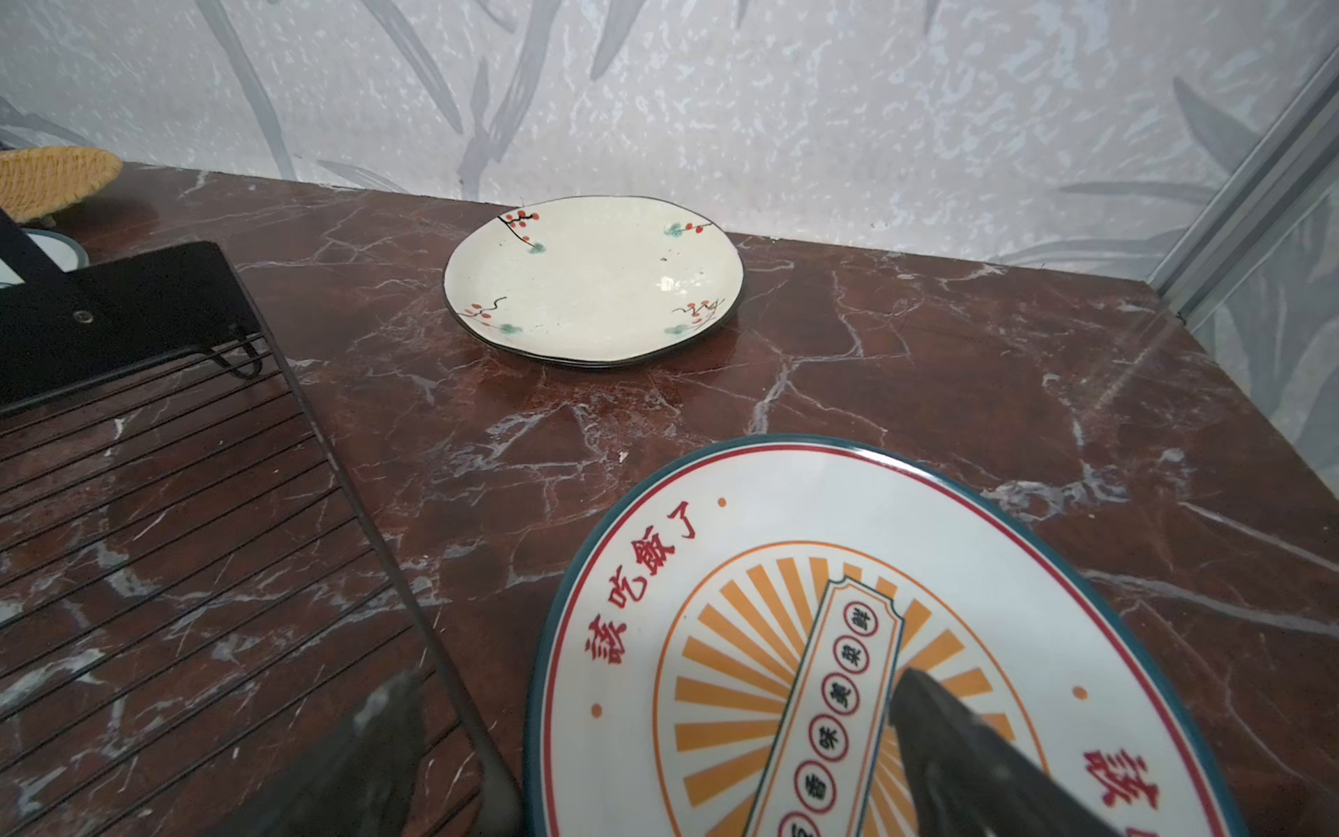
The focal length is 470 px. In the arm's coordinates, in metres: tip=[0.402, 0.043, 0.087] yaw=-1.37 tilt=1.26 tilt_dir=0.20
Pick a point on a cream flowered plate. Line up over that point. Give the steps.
Cream flowered plate: pixel (583, 280)
Going straight down, the gripper lands at: (652, 777)
Offset right in the picture: about -0.052 m
Offset up in the picture: about 0.265 m
Picture right, in the arm's axes = (cos(yaw), sin(yaw)) = (cos(-1.37), sin(-1.37)) = (0.199, -0.980)
Picture up, in the arm's axes = (-sin(yaw), cos(yaw)) = (0.980, 0.199)
Move = offset right * picture right + offset up * picture up = -0.052 * (0.199, -0.980) + 0.265 * (0.980, 0.199) = (0.249, 0.104) m
Target = tip + move = (0.402, 0.043) + (0.249, 0.104) = (0.651, 0.147) m
Distance to move = sqrt(0.249^2 + 0.104^2) = 0.270 m
Lined up already (within 0.02 m)? 0.270 >= 0.02, so no
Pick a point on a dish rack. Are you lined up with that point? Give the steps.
Dish rack: pixel (211, 612)
Going straight down, the gripper lands at: (652, 777)
Offset right in the picture: about -0.173 m
Offset up in the picture: about 0.047 m
Picture right, in the arm's axes = (cos(yaw), sin(yaw)) = (cos(-1.37), sin(-1.37)) = (0.199, -0.980)
Picture up, in the arm's axes = (-sin(yaw), cos(yaw)) = (0.980, 0.199)
Move = offset right * picture right + offset up * picture up = -0.173 * (0.199, -0.980) + 0.047 * (0.980, 0.199) = (0.012, 0.179) m
Target = tip + move = (0.402, 0.043) + (0.012, 0.179) = (0.414, 0.222) m
Distance to move = sqrt(0.012^2 + 0.179^2) = 0.179 m
Lined up (within 0.02 m)? 0.179 >= 0.02, so no
